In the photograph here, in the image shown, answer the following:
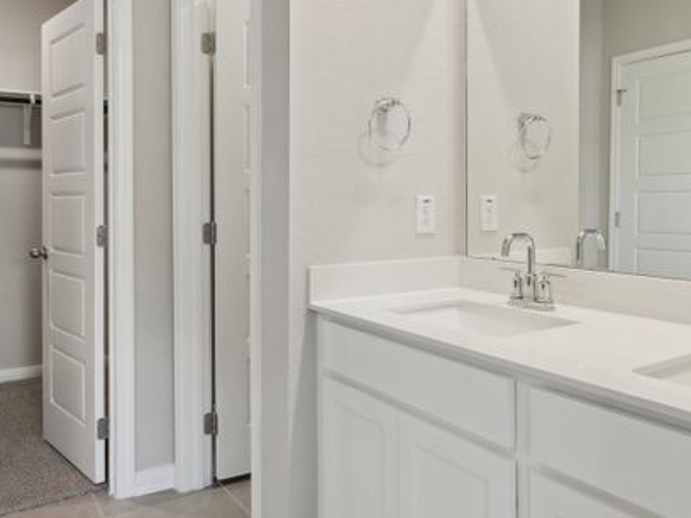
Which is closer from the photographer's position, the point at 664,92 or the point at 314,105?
the point at 664,92

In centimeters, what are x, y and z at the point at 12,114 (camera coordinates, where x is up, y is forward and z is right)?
(97, 436, -217)

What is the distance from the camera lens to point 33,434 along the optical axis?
355 cm

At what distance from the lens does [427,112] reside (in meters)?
2.10

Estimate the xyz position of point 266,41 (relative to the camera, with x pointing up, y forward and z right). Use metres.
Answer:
(0.67, 1.93, -0.24)

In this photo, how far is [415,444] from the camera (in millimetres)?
1549

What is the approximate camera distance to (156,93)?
274 centimetres

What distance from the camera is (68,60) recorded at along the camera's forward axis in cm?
293

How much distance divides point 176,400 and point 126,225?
0.75 m

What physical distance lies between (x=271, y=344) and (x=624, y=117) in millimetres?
1206

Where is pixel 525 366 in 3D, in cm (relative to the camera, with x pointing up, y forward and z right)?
(-19, 121, 34)

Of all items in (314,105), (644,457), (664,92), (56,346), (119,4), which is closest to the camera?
(644,457)

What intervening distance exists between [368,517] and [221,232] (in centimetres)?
145

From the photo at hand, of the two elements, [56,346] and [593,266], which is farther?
[56,346]

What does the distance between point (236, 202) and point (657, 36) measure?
6.01 feet

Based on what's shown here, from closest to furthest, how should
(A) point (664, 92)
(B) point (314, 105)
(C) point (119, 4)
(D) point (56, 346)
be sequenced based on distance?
(A) point (664, 92) → (B) point (314, 105) → (C) point (119, 4) → (D) point (56, 346)

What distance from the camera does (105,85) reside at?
2.70 metres

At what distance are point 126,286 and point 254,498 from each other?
3.49ft

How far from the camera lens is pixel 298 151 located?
1862 mm

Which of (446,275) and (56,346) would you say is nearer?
(446,275)

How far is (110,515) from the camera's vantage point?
270 centimetres

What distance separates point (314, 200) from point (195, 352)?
118cm

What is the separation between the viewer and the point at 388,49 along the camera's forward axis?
2001 mm
